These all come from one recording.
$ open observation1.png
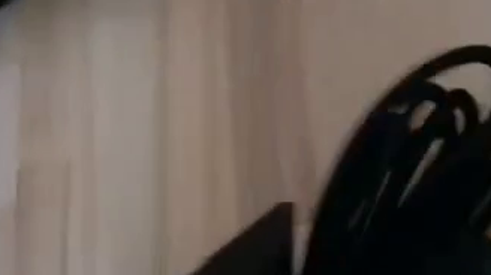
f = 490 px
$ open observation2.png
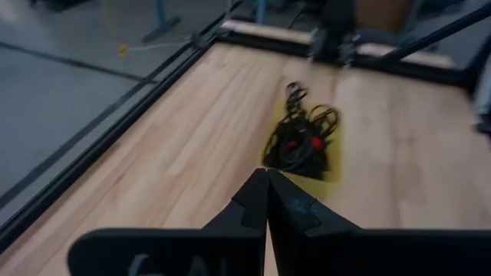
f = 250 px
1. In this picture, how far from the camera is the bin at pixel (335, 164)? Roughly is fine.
44 cm.
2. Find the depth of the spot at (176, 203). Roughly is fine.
39 cm.
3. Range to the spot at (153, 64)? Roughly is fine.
234 cm.
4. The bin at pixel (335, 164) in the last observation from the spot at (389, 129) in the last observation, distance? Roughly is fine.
19 cm.
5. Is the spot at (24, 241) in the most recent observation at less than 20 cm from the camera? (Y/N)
N.
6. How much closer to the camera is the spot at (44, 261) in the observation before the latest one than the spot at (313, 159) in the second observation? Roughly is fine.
21 cm.
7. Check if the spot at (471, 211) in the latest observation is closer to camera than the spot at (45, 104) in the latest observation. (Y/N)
Y.
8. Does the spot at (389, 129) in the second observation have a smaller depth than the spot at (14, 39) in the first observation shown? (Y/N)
N.
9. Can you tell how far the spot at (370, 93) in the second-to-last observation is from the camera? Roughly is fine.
13 cm.
